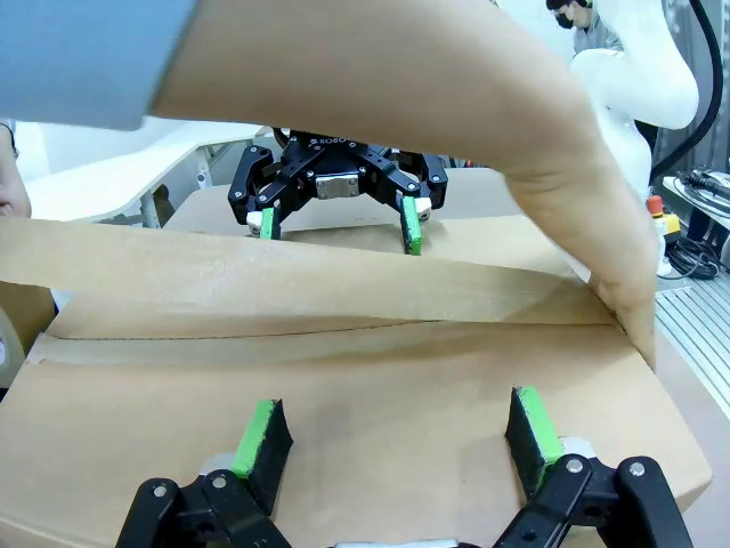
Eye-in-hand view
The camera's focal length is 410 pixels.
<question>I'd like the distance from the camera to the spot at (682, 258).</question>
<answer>Close to 66.9 cm.</answer>
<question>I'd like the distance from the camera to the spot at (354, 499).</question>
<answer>Close to 13.1 cm.</answer>
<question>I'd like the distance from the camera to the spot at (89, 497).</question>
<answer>Close to 12.8 cm.</answer>
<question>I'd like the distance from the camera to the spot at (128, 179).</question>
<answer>Close to 87.9 cm.</answer>
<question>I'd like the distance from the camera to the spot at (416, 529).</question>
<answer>Close to 11.8 cm.</answer>
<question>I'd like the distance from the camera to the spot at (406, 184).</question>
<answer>Close to 24.7 cm.</answer>
